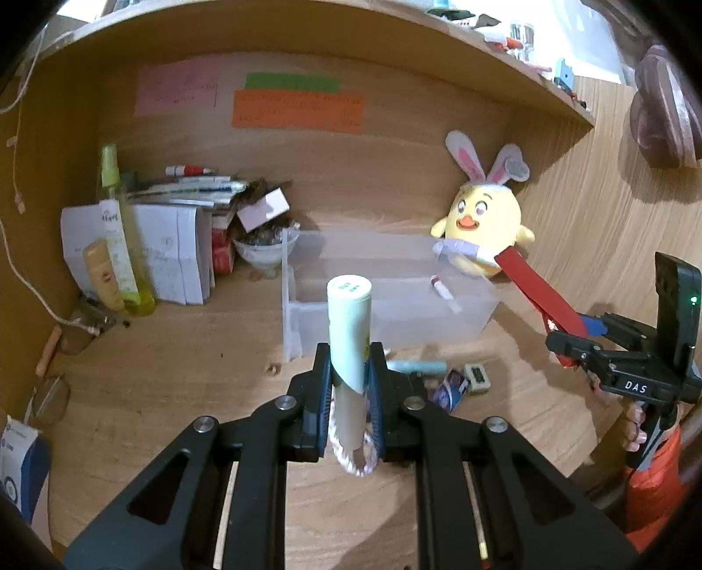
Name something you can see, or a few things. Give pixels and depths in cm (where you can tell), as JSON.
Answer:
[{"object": "wooden tabletop", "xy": [166, 394], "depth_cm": 20.3}, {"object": "wooden back wall", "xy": [395, 175], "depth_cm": 46.3}, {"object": "shelf board", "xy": [306, 31]}]

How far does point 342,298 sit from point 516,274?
190 millimetres

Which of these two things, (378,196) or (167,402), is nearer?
(167,402)

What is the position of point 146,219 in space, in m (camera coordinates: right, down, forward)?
(-0.239, -0.075, 0.242)

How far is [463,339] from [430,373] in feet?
0.355

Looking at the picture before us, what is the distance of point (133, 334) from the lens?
249mm

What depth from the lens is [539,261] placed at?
0.419m

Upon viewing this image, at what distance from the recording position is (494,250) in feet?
1.333

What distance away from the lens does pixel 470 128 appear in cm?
43.3

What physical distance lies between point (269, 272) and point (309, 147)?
0.697 ft

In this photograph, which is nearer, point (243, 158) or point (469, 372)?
point (469, 372)

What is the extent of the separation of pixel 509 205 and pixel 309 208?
1.163 feet

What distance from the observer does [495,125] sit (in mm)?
434

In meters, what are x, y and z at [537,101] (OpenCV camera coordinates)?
(0.314, -0.306, 0.292)

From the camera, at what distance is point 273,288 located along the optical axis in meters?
0.373

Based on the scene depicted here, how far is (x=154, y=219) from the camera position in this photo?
0.804ft

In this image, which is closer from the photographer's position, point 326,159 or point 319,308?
point 319,308

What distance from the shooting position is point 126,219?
0.221m
